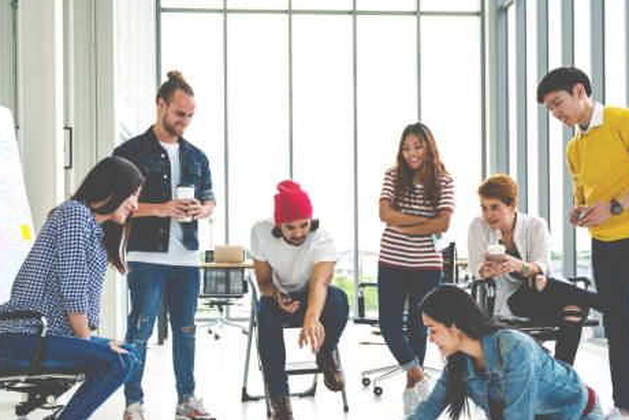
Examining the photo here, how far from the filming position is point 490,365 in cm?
226

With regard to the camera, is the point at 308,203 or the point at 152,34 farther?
the point at 152,34

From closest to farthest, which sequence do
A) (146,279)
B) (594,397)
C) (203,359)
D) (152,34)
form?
(594,397) → (146,279) → (203,359) → (152,34)

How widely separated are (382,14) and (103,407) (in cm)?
632

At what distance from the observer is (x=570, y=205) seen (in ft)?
21.7

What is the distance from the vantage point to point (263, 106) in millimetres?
8631

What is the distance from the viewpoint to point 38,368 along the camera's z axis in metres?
2.21

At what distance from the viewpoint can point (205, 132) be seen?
8.52m

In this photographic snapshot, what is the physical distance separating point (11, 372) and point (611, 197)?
218cm

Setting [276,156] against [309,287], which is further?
[276,156]

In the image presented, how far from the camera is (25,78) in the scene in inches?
166

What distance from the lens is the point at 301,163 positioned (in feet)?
28.0

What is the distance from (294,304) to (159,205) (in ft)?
2.33

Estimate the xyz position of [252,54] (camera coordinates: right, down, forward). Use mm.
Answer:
(-704, -1769, 8700)

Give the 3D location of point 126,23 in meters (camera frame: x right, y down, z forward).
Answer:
(-1.65, -1.63, 6.77)

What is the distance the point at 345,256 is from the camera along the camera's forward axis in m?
8.65

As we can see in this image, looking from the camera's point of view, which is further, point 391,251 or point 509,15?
point 509,15

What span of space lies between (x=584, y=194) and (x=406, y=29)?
20.4ft

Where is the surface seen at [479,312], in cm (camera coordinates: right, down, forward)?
(50, 31, 229)

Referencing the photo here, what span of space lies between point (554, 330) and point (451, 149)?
5.52 meters

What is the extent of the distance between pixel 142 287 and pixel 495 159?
630cm

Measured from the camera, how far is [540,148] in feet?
24.6

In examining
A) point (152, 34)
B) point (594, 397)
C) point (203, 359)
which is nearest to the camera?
point (594, 397)
